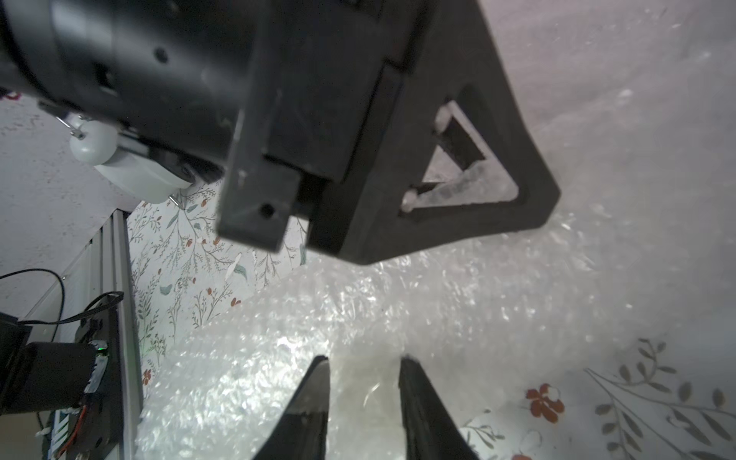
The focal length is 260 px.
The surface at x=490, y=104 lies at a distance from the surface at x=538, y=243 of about 2.5 inches.
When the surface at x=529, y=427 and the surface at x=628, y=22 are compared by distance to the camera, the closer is the surface at x=529, y=427.
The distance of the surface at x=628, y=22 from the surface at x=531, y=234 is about 8.3 inches.
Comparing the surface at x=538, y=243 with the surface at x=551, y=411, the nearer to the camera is the surface at x=538, y=243.
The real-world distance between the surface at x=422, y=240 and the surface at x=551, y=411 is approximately 5.0 inches.
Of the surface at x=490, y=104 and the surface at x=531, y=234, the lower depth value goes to the surface at x=490, y=104.
